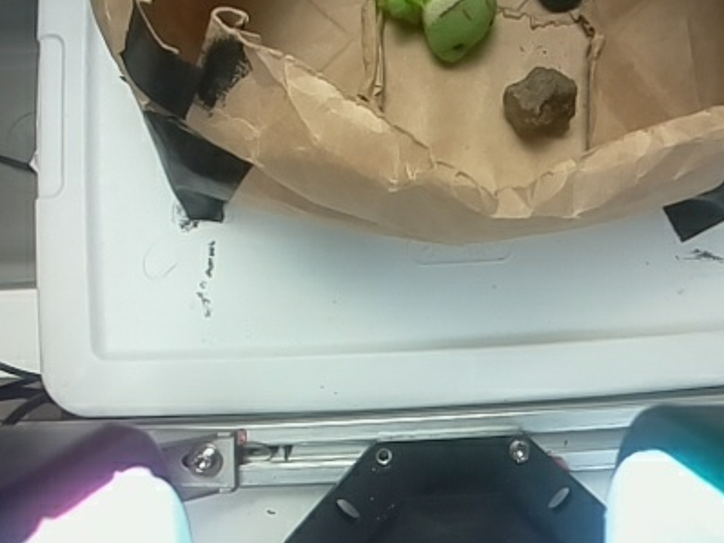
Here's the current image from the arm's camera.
1. Scrolling through this picture from its lower end, which of the rock or the white plastic lid do you come across first?
the white plastic lid
2. If a horizontal line swept up the image from its bottom edge, which would it touch first, the white plastic lid or the rock?
the white plastic lid
